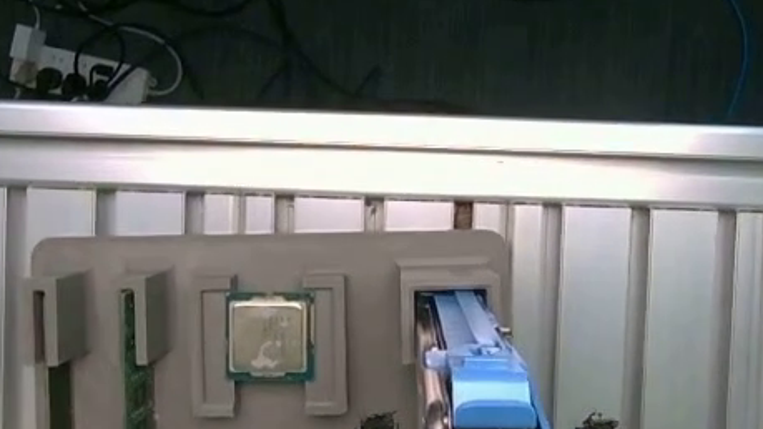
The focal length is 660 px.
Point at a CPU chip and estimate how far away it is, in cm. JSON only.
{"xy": [271, 346], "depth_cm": 27.3}
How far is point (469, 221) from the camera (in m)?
0.294
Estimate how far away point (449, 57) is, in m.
1.116
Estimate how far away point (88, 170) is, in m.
0.290
